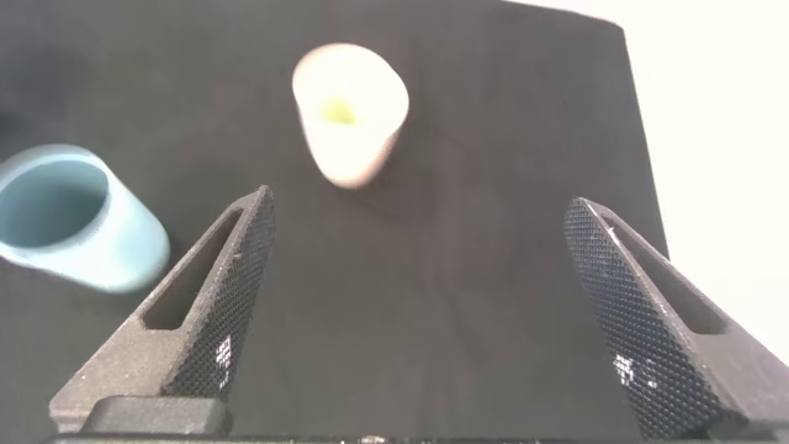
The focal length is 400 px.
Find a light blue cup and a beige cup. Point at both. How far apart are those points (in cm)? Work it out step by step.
Light blue cup: pixel (58, 190), depth ≈ 26.8 cm
Beige cup: pixel (349, 86), depth ≈ 32.6 cm
Difference in the image plane ≈ 21.1 cm
Depth difference = 32.6 − 26.8 = 5.8 cm
Total distance = √(difference in the image plane² + depth difference²) = √(21.1² + 5.8²) = 21.9 cm
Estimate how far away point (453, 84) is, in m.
0.455
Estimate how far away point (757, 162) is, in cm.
48.3
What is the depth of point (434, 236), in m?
0.378
